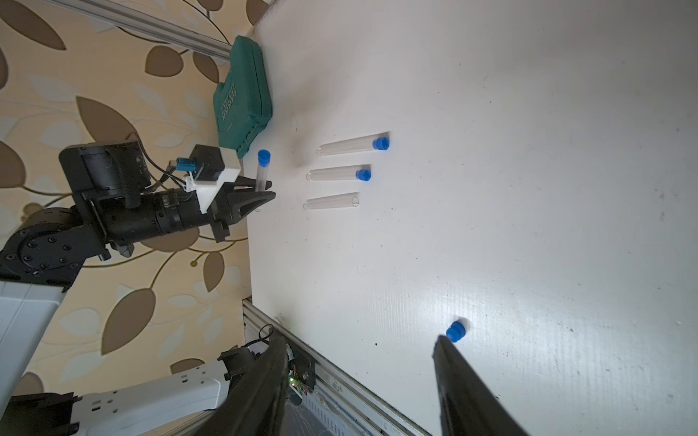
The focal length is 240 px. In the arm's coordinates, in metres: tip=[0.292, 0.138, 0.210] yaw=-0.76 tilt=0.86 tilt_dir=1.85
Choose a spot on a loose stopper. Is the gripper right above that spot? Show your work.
Loose stopper: at (454, 331)
Spot straight below the gripper: (504, 258)
Error right in the image ≈ -0.043 m
Error up in the image ≈ -0.084 m
Image right, in the arm's axes = (cos(yaw), sin(yaw)) = (cos(-0.76), sin(-0.76)) = (0.725, -0.689)
Image up, in the arm's axes = (-sin(yaw), cos(yaw)) = (0.689, 0.725)
Move = error right × image right + error up × image up = -0.043 × (0.725, -0.689) + (-0.084) × (0.689, 0.725) = (-0.089, -0.031) m
New position = tip + move = (0.292, 0.138) + (-0.089, -0.031) = (0.203, 0.107) m
Length of the move = √((-0.089)² + (-0.031)²) = 0.094 m
Lined up (within 0.02 m)? 0.094 ≥ 0.02, so no
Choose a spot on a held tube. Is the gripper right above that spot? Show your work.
Held tube: at (260, 177)
Spot straight below the gripper: (504, 258)
Error right in the image ≈ -0.364 m
Error up in the image ≈ 0.085 m
Image right, in the arm's axes = (cos(yaw), sin(yaw)) = (cos(-0.76), sin(-0.76)) = (0.725, -0.689)
Image up, in the arm's axes = (-sin(yaw), cos(yaw)) = (0.689, 0.725)
Move = error right × image right + error up × image up = -0.364 × (0.725, -0.689) + 0.085 × (0.689, 0.725) = (-0.205, 0.312) m
New position = tip + move = (0.292, 0.138) + (-0.205, 0.312) = (0.087, 0.450) m
Length of the move = √((-0.205)² + 0.312²) = 0.373 m
Lined up (within 0.02 m)? 0.373 ≥ 0.02, so no
